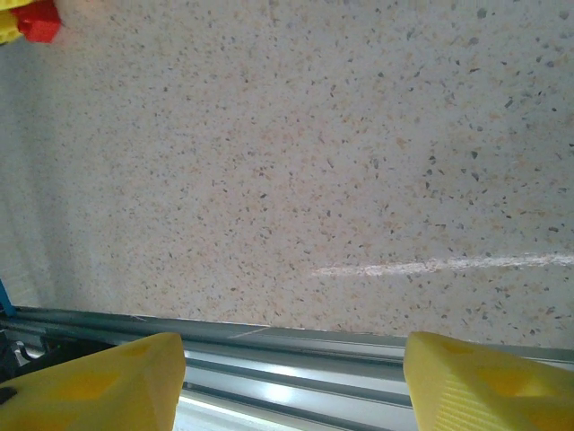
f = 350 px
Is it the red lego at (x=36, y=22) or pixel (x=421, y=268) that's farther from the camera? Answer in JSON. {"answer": "red lego at (x=36, y=22)"}
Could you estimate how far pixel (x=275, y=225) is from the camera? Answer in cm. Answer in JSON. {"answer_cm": 23.4}
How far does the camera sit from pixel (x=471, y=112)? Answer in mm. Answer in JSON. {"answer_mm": 154}
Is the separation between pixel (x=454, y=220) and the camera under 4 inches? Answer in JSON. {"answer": false}
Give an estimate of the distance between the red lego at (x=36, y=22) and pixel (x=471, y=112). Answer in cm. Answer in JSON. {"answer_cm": 35.0}
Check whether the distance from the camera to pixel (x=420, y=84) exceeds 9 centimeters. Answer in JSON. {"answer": true}
